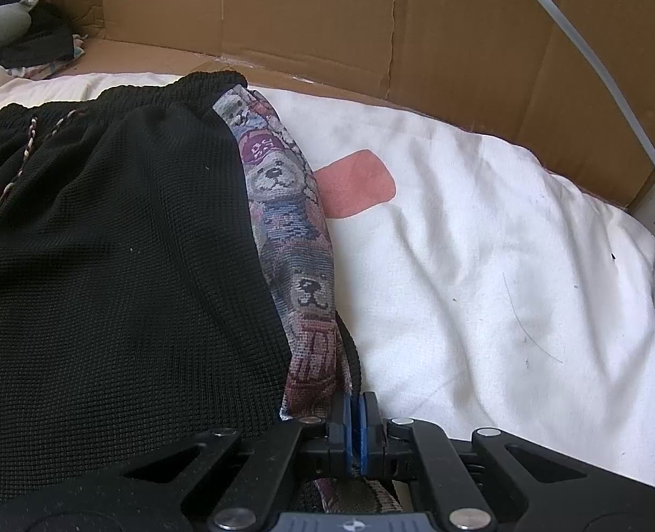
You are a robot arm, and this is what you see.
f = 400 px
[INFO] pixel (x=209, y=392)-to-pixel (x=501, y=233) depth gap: 2.4 inches.
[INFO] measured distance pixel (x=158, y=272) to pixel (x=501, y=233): 6.5 inches.
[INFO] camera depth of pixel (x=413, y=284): 7.0 inches.
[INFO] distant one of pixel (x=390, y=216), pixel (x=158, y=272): Pixel (x=390, y=216).
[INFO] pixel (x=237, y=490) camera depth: 2.5 inches.
